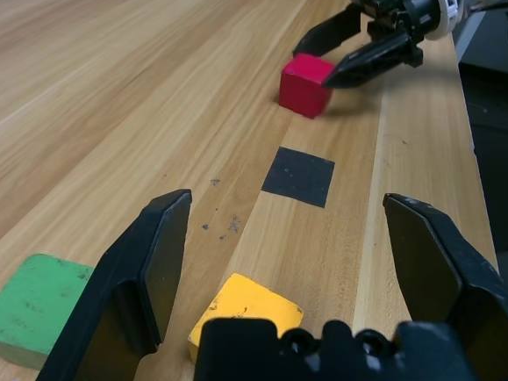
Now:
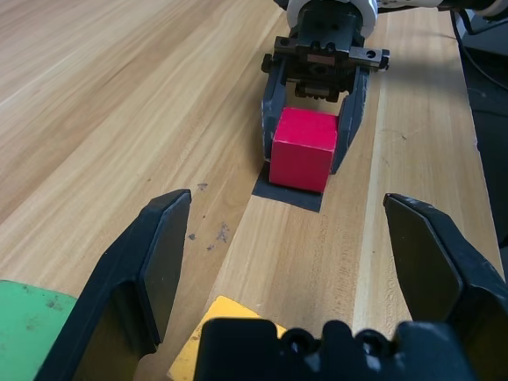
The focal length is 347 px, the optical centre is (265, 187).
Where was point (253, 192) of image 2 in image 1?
[262, 188]
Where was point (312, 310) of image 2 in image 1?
[317, 294]
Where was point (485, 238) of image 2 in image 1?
[482, 238]
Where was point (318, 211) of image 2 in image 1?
[323, 206]
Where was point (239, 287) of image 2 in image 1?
[249, 273]
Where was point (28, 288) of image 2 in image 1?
[62, 261]
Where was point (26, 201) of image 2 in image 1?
[52, 191]
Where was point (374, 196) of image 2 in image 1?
[375, 194]
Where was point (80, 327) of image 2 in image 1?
on the gripper
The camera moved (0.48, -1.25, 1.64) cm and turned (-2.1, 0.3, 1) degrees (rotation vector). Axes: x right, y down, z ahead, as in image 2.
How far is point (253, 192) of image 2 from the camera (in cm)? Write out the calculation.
In image 1: (262, 188)
Lens distortion: small
Corrected for the turn = (262, 188) rotated by (2.1, -0.3, -1) degrees = (260, 175)
Disparity in y = 175 − 192 = -17 px
Pixels from centre = 175 − 187 = -12 px
Depth = (focal length × move down − pixels from centre × move ahead) ÷ disparity = (347 × (-1.25) − (-12) × 1.64) ÷ (-17) = (-433.75 − (-19.68)) ÷ (-17) = -414.07 ÷ (-17) = 24.4 cm
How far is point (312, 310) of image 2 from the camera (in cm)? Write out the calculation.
In image 1: (317, 294)
Lens distortion: small
Corrected for the turn = (317, 294) rotated by (2.1, -0.3, -1) degrees = (316, 279)
Disparity in y = 279 − 310 = -31 px
Pixels from centre = 279 − 187 = 92 px
Depth = (focal length × move down − pixels from centre × move ahead) ÷ disparity = (347 × (-1.25) − 92 × 1.64) ÷ (-31) = (-433.75 − 150.88) ÷ (-31) = -584.63 ÷ (-31) = 18.9 cm
